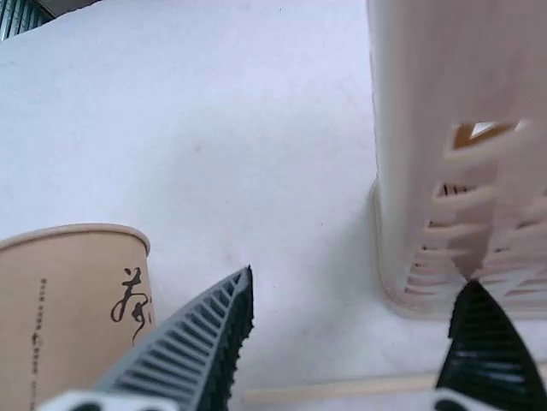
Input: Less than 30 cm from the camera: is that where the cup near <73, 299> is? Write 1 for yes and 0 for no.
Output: 1
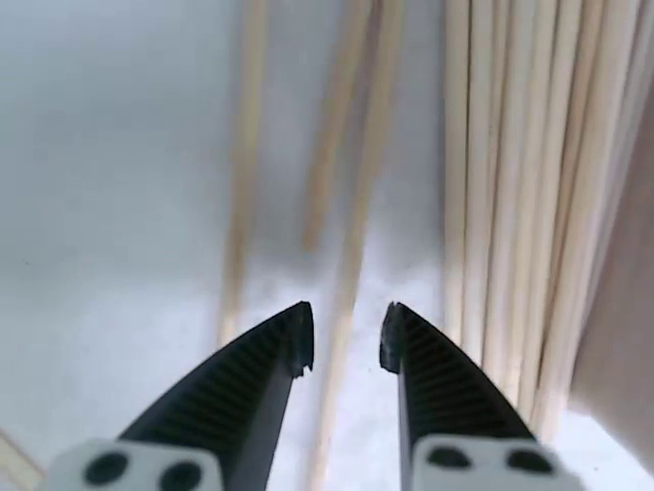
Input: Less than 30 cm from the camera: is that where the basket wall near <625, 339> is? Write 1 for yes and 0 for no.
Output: 1
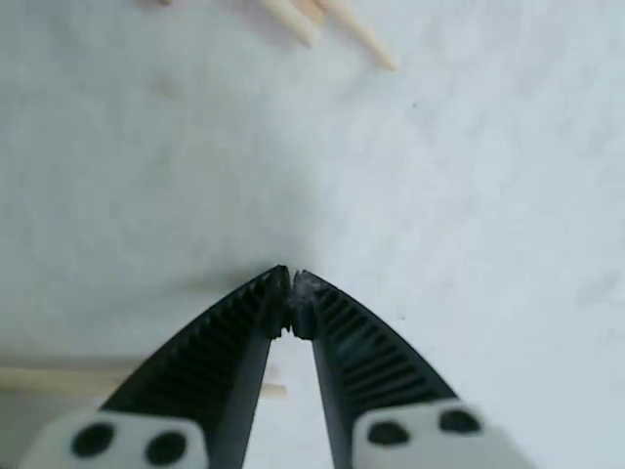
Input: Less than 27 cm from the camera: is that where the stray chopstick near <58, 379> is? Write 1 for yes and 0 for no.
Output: 1
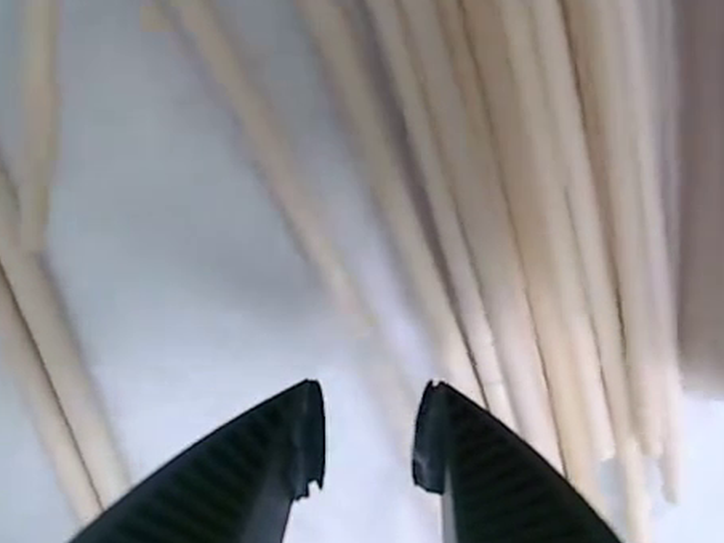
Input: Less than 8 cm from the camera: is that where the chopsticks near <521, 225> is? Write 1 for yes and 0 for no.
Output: 0
